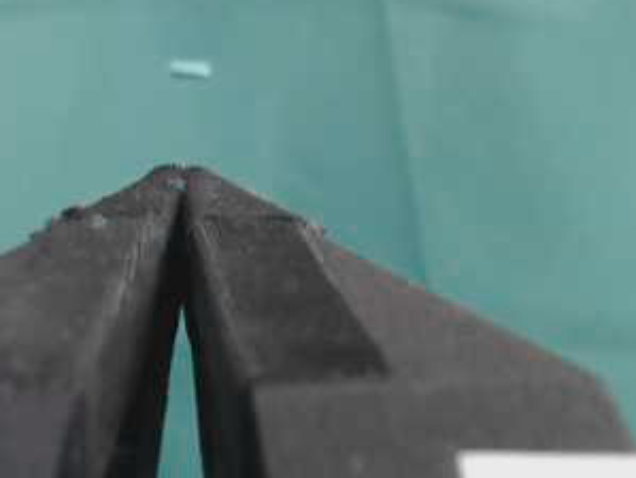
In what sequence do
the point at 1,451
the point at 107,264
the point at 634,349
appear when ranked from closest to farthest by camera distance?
the point at 1,451
the point at 107,264
the point at 634,349

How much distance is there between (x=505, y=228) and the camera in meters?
0.557

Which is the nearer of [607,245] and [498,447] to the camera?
[498,447]

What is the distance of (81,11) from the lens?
65.2 centimetres

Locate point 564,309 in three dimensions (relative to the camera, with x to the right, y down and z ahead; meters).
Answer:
(0.092, 0.026, 0.527)

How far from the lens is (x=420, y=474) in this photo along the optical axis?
5.9 cm

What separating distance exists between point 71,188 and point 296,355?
489 mm

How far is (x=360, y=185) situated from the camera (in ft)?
1.859

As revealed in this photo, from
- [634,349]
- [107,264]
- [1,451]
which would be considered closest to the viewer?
[1,451]

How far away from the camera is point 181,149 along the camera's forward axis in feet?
1.878

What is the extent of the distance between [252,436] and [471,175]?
52.3 cm

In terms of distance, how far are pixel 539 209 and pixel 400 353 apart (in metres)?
0.505

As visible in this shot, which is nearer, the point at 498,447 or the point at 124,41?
the point at 498,447

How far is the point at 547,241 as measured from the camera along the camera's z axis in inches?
21.82

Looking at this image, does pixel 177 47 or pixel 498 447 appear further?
pixel 177 47

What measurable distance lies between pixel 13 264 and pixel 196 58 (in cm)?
54.8

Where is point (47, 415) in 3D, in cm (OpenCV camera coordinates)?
(-1.2, 0.8, 6.1)

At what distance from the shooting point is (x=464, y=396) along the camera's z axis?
0.064 metres

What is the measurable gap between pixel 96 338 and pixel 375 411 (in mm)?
18

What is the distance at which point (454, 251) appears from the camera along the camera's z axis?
542 mm

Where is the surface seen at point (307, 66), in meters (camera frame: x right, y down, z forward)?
(-0.005, -0.080, 0.630)

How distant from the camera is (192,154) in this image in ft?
1.868
